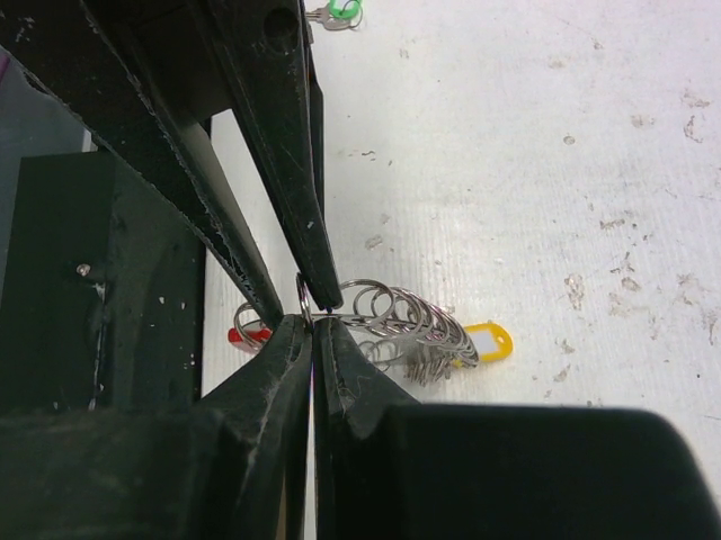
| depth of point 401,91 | 340 mm |
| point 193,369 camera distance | 291 mm |
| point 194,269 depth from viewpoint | 307 mm |
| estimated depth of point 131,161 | 110 mm |
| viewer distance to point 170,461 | 33 mm |
